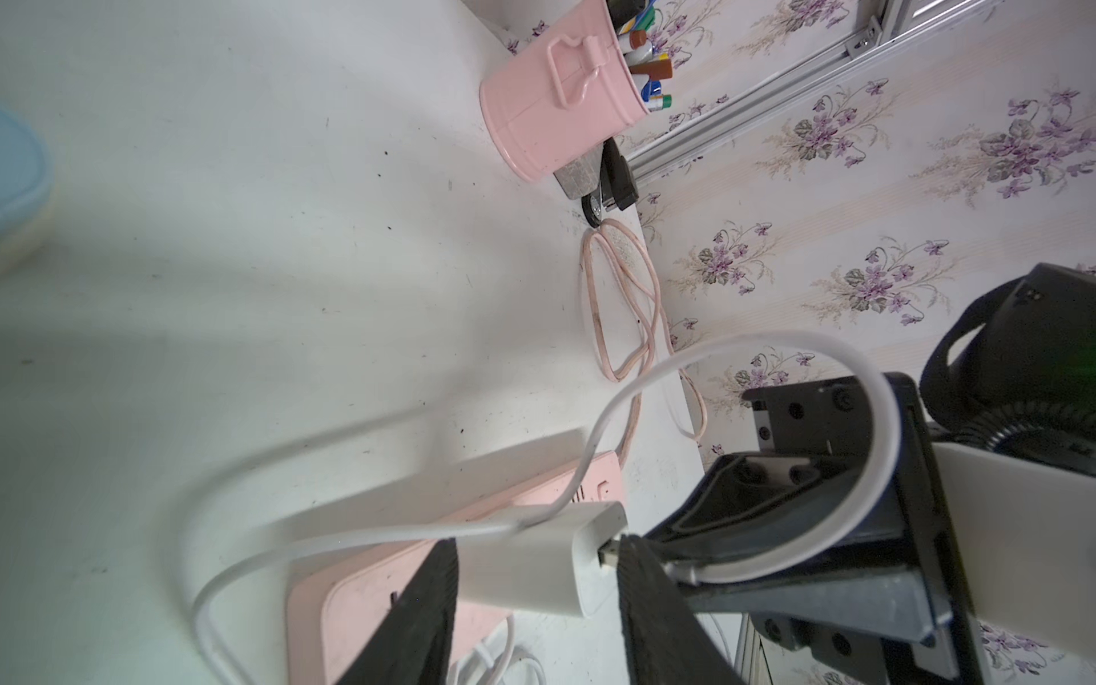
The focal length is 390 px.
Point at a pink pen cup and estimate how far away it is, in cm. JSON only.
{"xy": [561, 98], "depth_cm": 28.2}
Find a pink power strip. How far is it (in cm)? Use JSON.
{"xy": [337, 607], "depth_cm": 11.8}
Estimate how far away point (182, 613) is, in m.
0.109
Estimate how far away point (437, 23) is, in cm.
29.6
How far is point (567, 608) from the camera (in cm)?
12.4
